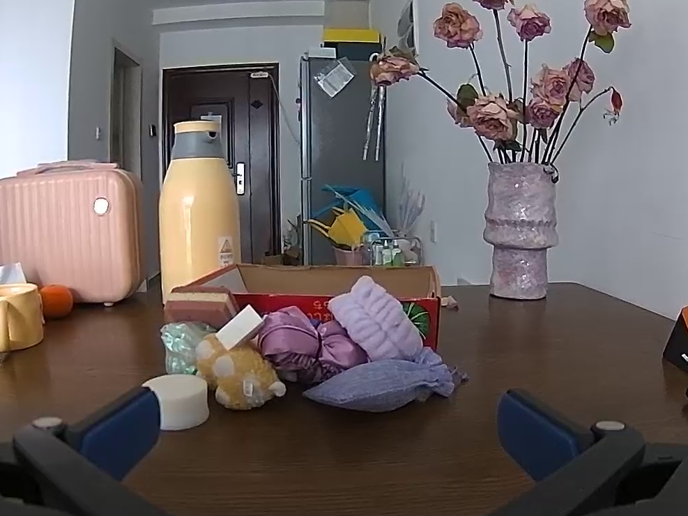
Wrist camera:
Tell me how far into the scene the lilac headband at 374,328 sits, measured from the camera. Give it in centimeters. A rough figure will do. That's 49 centimeters.
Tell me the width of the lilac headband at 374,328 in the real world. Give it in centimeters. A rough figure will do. Maybe 6 centimeters.
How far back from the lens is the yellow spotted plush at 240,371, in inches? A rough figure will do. Approximately 18 inches.
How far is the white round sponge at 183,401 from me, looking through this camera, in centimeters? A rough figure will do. Roughly 42 centimeters.
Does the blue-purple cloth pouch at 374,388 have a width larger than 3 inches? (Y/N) N
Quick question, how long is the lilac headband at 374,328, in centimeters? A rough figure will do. It's 9 centimeters long.
